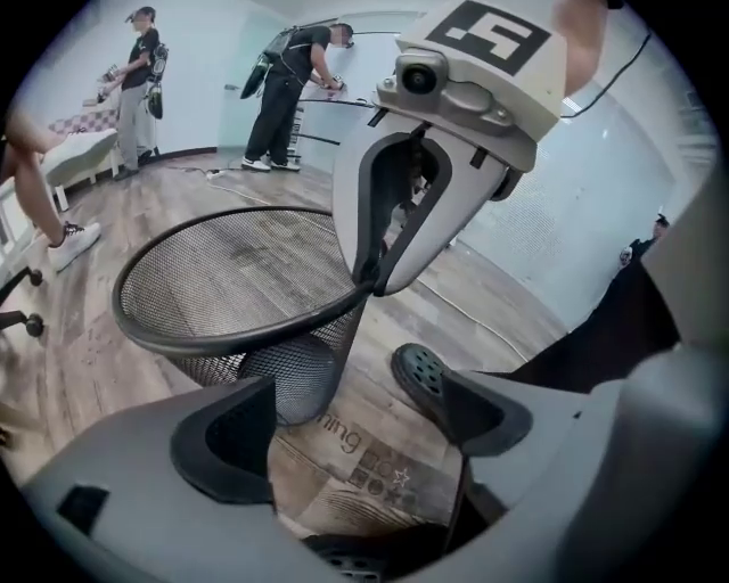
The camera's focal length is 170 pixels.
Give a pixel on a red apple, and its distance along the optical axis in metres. I don't see any red apple in this image.
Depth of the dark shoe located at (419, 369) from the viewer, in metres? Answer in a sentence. It's 0.342 m away.
